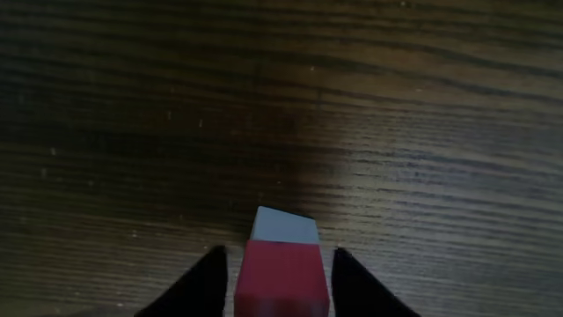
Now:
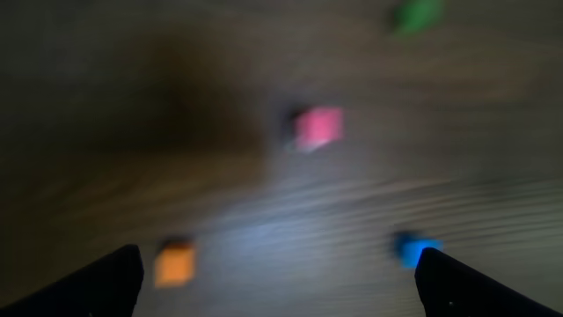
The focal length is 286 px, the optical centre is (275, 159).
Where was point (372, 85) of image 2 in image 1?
[518, 110]
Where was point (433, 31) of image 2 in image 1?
out of view
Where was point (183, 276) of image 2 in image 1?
out of view
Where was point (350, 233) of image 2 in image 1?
out of view
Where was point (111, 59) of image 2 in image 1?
out of view
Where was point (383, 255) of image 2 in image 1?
out of view
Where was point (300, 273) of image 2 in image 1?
out of view
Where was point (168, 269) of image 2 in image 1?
out of view
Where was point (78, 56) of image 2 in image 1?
out of view
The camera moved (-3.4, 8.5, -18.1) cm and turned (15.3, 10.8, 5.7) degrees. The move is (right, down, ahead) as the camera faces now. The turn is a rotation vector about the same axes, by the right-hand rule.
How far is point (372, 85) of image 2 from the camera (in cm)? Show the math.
Match in image 1: (518, 110)
Lens distortion: small
Without the rotation = (518, 110) rotated by (-15.3, -10.8, -5.7) degrees = (432, 170)
Parallax in y = 170 - 85 = 85 px
Pixels from centre = 170 - 159 = 11 px
Depth = (focal length * move down - pixels from centre * move ahead) / parallax = (286 * 8.5 - 11 * (-18.1)) / 85 = (2431 - (-199.1)) / 85 = 2630.1 / 85 = 30.9 cm
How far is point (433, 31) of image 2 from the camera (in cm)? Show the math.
Match in image 1: out of view, so can't triangulate
Depth by eye: about 32.7 cm
